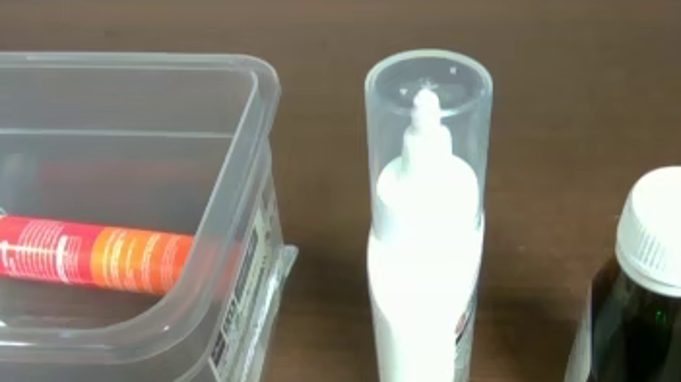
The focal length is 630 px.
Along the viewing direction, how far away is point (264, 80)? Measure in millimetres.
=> 232 millimetres
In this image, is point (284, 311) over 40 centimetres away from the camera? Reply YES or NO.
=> NO
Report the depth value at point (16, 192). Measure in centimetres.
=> 30.3 centimetres
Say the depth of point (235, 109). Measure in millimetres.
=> 251 millimetres
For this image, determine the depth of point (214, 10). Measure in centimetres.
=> 50.9 centimetres
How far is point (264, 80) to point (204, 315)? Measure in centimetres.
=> 9.6 centimetres
